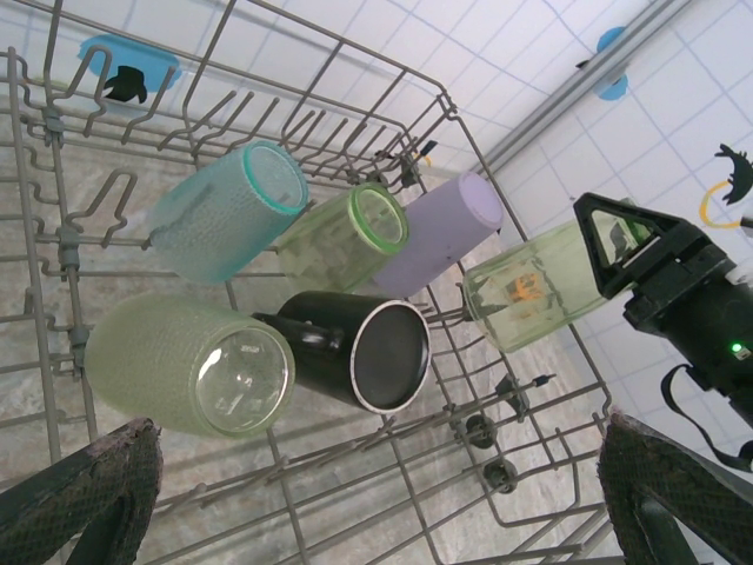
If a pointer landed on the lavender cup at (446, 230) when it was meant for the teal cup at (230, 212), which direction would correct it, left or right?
left
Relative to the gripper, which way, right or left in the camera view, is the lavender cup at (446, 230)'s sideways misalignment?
right
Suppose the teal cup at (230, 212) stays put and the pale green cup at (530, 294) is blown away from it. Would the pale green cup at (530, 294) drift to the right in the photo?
yes
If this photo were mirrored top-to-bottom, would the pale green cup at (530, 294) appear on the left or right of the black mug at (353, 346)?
right
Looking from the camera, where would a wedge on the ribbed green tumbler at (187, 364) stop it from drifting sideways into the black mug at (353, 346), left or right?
right
